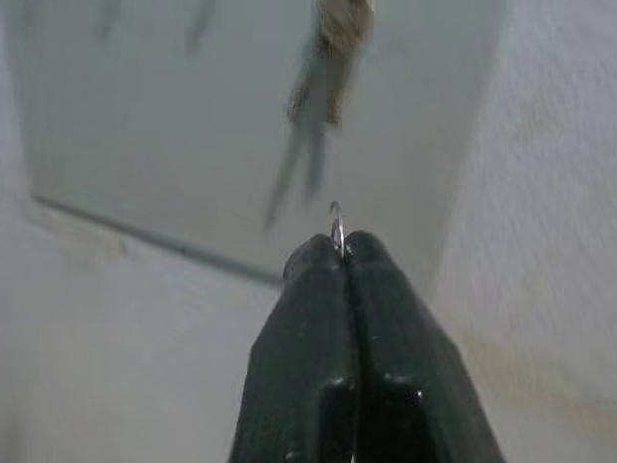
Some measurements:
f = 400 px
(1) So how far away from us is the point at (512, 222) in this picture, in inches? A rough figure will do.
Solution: The camera is 6in from the point at (512, 222).
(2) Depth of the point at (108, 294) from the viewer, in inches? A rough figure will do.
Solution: Around 11in.
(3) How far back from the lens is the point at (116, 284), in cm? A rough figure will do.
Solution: It's roughly 28cm from the lens.
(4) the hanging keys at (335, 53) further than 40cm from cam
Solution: No
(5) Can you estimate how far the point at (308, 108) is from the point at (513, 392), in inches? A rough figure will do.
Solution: Estimated: 6in.
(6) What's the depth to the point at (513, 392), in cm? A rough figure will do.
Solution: The depth is 19cm.
